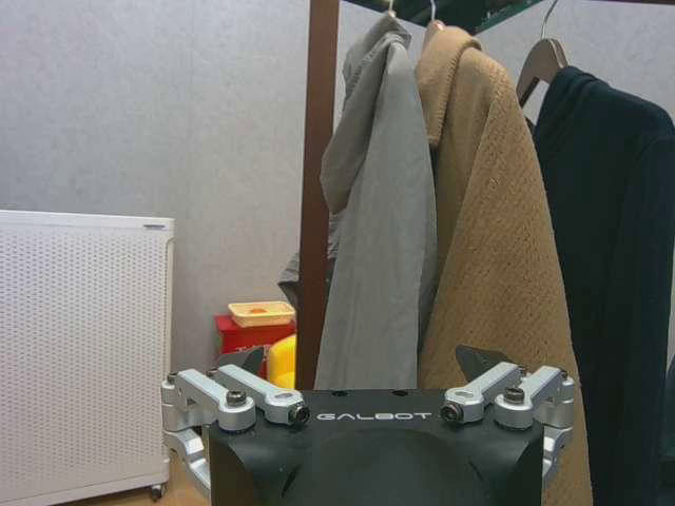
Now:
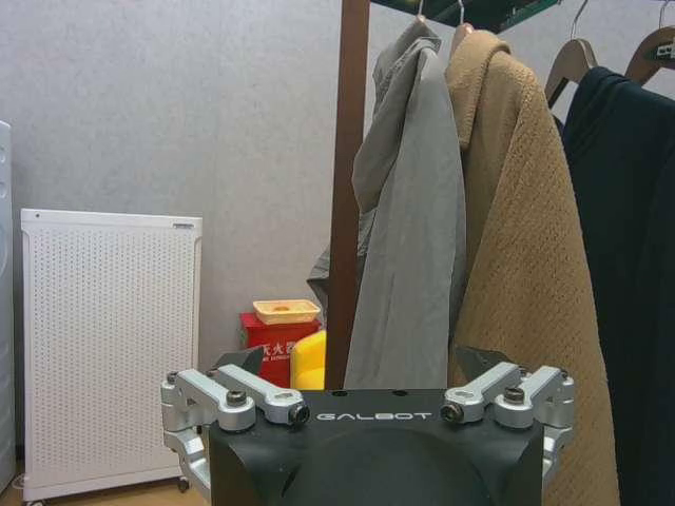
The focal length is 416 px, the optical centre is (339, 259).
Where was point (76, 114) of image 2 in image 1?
[40, 110]
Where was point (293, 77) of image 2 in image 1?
[269, 76]
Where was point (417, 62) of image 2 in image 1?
[385, 57]
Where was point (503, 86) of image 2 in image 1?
[473, 82]
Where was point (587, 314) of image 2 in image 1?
[559, 317]
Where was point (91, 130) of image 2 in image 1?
[56, 127]
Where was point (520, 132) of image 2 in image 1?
[491, 129]
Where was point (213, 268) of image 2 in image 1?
[187, 270]
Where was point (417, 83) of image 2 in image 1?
[385, 78]
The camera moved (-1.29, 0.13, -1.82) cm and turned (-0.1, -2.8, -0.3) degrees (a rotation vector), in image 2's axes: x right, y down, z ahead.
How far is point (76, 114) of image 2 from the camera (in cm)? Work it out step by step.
Same point in image 1: (40, 110)
Lens distortion: small
Without the rotation = (40, 110) rotated by (0.1, 2.8, 0.3) degrees = (70, 113)
Shift in x = 70 - 76 = -6 px, too small to triangulate
Estimated depth ~ 166.6 cm
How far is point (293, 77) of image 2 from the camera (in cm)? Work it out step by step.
Same point in image 1: (269, 76)
Lens distortion: small
Without the rotation = (269, 76) rotated by (0.1, 2.8, 0.3) degrees = (291, 76)
Shift in x = 291 - 293 = -2 px, too small to triangulate
Estimated depth ~ 199.0 cm
